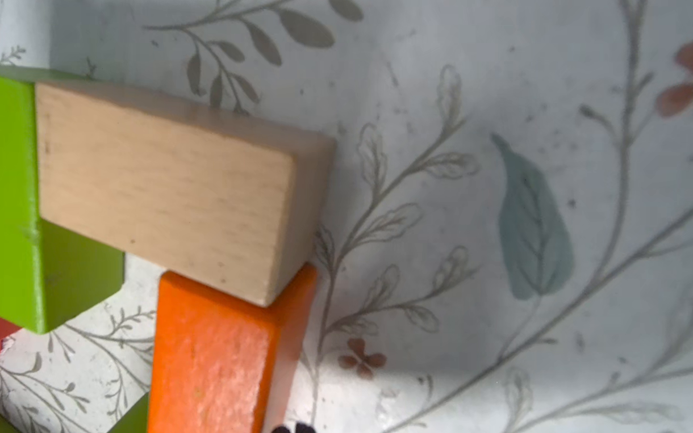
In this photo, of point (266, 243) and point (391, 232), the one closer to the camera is point (266, 243).
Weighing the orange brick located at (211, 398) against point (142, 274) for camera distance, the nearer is the orange brick located at (211, 398).
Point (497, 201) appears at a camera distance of 89 mm.
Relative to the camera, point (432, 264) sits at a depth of 95 mm.
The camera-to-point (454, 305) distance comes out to 96 mm.
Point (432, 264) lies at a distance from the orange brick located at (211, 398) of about 60 mm.
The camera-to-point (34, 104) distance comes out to 76 mm.
